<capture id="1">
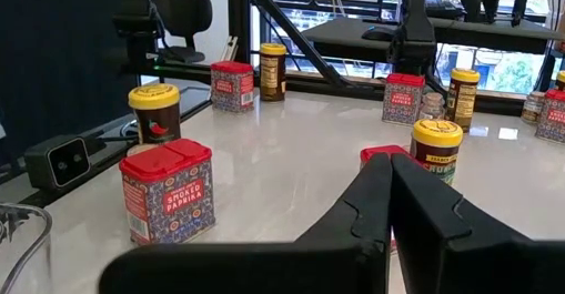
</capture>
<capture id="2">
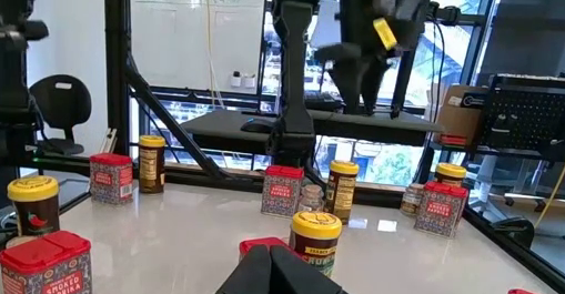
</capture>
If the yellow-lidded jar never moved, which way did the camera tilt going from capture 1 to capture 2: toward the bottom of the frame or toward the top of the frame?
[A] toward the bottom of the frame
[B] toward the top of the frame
B
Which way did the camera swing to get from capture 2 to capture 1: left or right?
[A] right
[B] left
B
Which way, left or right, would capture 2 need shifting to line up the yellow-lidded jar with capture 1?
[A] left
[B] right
B
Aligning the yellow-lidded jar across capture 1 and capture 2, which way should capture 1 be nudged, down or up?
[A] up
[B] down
B
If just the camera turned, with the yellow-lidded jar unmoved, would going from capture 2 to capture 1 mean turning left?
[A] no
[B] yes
B
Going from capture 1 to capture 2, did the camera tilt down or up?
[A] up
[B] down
A
